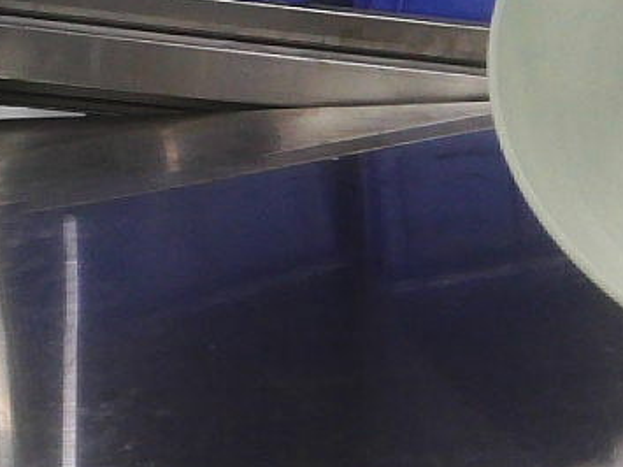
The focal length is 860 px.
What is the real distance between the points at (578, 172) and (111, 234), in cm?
60.6
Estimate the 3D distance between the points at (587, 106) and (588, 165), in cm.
2.3
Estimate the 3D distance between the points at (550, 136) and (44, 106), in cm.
54.5
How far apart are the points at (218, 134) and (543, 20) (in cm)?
40.2
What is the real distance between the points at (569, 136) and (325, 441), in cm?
12.9
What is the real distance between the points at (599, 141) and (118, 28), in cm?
47.8
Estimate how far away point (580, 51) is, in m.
0.279
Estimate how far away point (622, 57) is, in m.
0.276
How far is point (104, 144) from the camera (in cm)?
64.7
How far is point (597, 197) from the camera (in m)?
0.252
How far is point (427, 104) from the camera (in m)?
0.653
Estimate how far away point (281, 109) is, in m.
0.653
